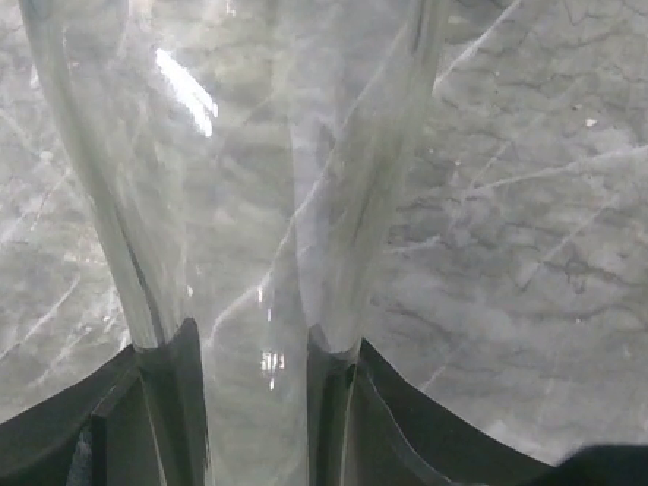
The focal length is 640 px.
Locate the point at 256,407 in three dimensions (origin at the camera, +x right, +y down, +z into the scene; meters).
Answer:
(-0.019, 0.046, 0.174)

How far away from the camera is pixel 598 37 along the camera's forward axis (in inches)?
8.94

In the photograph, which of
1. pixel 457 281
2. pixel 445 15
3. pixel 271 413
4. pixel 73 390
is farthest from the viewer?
pixel 457 281

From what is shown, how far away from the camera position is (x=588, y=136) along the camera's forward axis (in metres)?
0.234

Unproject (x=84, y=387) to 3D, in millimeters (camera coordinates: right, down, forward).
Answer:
(-40, 24, 102)

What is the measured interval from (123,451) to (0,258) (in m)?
0.156

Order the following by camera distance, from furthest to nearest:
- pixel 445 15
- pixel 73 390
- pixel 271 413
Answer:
pixel 445 15
pixel 271 413
pixel 73 390

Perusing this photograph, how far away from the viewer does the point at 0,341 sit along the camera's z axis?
234mm

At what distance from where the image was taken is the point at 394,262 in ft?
0.780

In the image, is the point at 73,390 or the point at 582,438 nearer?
the point at 73,390

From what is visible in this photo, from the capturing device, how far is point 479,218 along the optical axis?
237 mm

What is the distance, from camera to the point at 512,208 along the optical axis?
23.7cm

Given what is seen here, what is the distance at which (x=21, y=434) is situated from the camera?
81 mm

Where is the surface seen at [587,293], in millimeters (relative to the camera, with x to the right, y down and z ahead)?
(98, 19, 245)

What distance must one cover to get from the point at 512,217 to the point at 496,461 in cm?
17.2

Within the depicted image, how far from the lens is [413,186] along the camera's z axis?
233 mm

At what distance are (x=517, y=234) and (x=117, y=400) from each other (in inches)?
6.97

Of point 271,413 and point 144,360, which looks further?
point 271,413

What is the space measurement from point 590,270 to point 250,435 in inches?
5.68

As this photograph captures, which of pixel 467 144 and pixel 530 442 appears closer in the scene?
pixel 467 144

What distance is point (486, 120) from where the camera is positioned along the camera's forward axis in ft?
0.755
